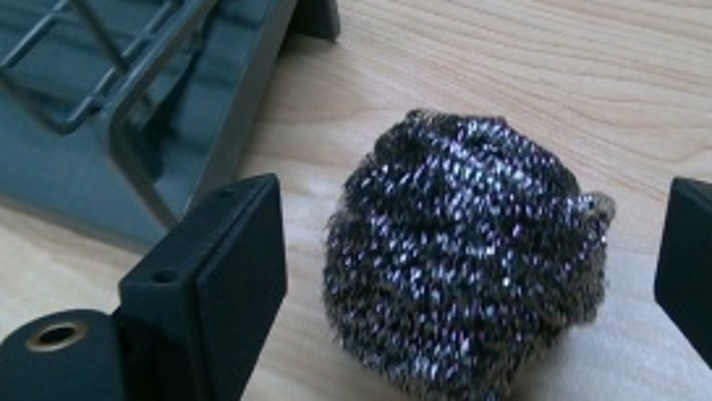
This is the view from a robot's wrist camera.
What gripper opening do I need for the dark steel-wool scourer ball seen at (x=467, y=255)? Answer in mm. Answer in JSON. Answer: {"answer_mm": 55}
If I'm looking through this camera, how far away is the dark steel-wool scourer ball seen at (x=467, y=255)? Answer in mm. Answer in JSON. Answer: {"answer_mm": 107}
